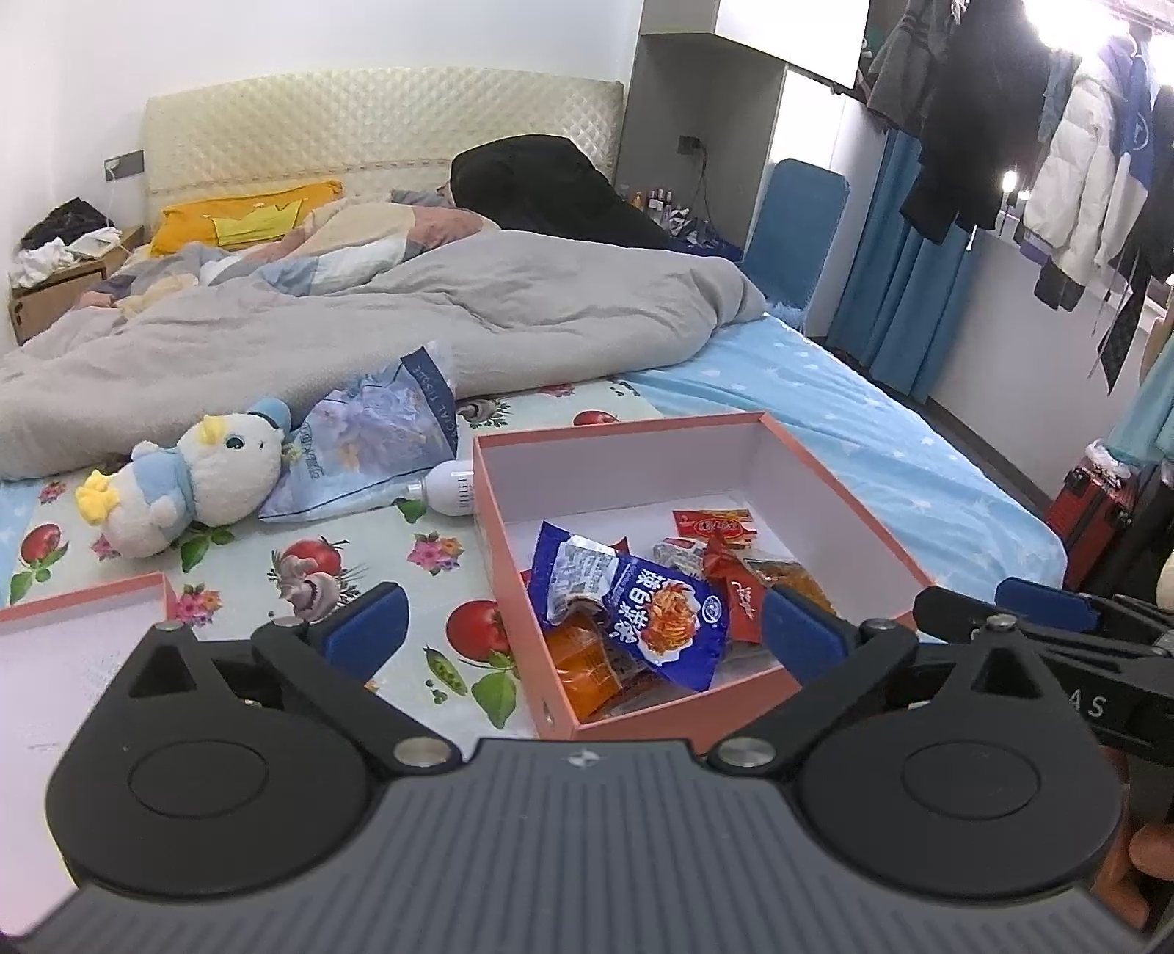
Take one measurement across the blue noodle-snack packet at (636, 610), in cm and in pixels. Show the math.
Real size ≈ 17.1 cm
Endpoints: (531, 568), (724, 646)
Size in the image = √((724 - 531)² + (646 - 568)²) = 208 px
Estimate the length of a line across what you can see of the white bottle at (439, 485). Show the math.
Real size ≈ 5.0 cm
Endpoints: (439, 464), (439, 512)
Size in the image = 512 - 464 = 48 px
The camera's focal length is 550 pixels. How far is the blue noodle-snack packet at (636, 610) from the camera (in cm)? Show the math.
Distance from the camera = focal length · real size / size in the image = 550 · 17.1 / 208 = 45.2 cm
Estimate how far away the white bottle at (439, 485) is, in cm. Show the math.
Distance from the camera = focal length · real size / size in the image = 550 · 5.0 / 48 = 57.3 cm
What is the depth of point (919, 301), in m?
2.059
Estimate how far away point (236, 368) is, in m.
0.629
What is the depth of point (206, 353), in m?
0.646
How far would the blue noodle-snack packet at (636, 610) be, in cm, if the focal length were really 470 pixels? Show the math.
Distance from the camera = focal length · real size / size in the image = 470 · 17.1 / 208 = 38.6 cm
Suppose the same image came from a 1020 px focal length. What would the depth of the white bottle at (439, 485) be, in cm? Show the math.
Distance from the camera = focal length · real size / size in the image = 1020 · 5.0 / 48 = 106.2 cm
